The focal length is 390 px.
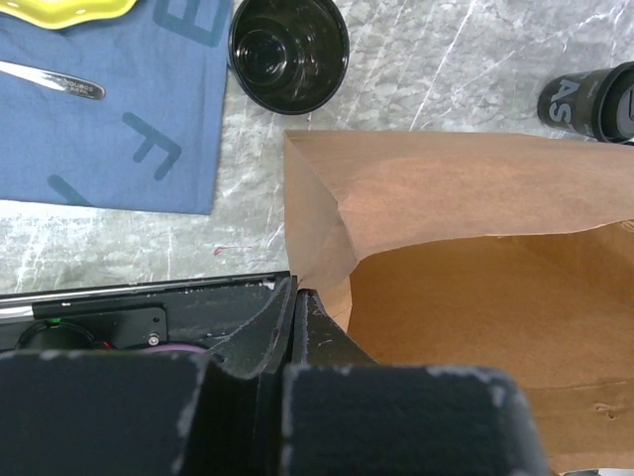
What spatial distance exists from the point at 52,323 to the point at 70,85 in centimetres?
21.7

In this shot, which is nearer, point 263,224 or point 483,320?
point 483,320

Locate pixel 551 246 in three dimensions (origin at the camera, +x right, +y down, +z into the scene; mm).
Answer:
(184, 5, 300)

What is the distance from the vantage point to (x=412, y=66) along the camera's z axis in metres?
0.421

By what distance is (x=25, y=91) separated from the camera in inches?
11.89

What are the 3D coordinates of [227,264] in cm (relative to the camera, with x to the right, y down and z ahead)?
(-9.6, 2.6, 42.4)

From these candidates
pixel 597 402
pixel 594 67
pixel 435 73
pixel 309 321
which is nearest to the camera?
pixel 309 321

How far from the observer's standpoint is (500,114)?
1.596 ft

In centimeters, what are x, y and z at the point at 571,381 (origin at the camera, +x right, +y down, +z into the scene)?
(13.5, 7.4, 20.3)

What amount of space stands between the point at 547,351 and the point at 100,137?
1.213ft

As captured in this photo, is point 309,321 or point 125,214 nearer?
point 309,321

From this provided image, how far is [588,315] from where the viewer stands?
244 millimetres

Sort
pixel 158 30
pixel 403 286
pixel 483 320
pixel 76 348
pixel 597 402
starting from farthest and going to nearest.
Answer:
pixel 76 348, pixel 158 30, pixel 403 286, pixel 483 320, pixel 597 402

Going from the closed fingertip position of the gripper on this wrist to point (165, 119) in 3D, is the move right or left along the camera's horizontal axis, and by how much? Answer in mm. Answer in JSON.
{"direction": "left", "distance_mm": 128}

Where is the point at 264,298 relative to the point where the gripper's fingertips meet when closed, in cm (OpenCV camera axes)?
(-5.3, 5.0, 30.4)

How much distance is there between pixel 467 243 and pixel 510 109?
26.3 cm

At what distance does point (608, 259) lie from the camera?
26.6 centimetres

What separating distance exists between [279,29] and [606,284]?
1.066 feet

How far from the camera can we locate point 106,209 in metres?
0.360

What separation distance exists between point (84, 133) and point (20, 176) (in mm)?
62

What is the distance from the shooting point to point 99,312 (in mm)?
386

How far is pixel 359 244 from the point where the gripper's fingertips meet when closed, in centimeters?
3.8

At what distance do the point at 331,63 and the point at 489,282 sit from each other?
0.206 m

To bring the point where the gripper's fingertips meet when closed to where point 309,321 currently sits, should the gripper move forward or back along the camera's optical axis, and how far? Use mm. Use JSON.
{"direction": "back", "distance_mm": 50}

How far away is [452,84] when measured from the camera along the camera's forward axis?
0.446m

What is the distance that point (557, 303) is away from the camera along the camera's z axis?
0.256 meters

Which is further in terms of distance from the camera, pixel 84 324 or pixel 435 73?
pixel 435 73
